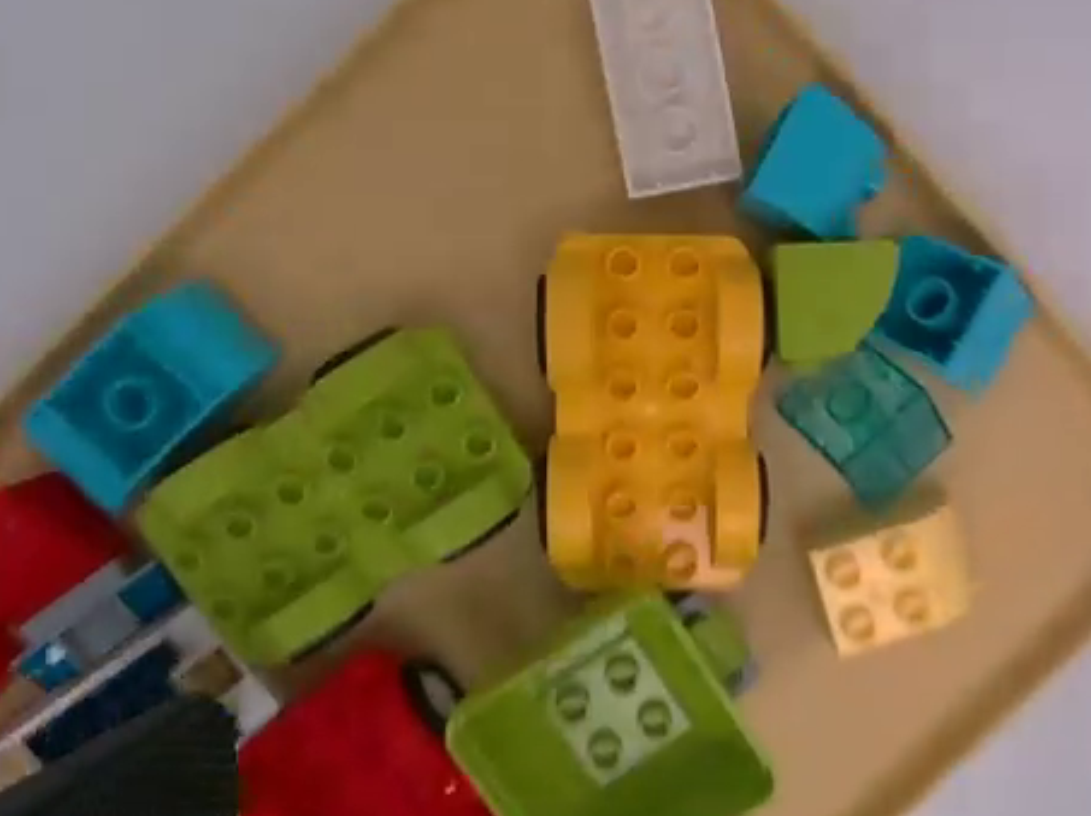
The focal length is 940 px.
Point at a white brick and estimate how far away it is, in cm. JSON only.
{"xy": [668, 66], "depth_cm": 25.9}
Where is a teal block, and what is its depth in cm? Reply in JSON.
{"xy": [150, 393], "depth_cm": 24.4}
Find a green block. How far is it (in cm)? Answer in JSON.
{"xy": [617, 740], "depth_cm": 25.7}
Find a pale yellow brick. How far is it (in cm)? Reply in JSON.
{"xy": [892, 578], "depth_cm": 26.9}
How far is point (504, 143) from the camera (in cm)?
26.8
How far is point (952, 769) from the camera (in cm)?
29.2
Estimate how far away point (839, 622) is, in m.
0.269
